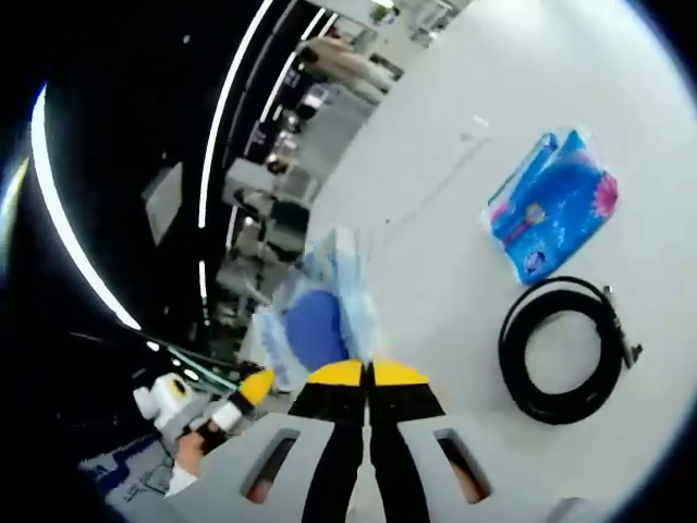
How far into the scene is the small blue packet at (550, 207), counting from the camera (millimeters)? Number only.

150

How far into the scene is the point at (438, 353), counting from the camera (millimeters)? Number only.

229

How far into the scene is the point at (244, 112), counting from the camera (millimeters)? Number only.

3451

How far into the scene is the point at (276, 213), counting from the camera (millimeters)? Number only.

3370

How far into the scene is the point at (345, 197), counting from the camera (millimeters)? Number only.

676

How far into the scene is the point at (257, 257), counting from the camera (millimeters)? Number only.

4373

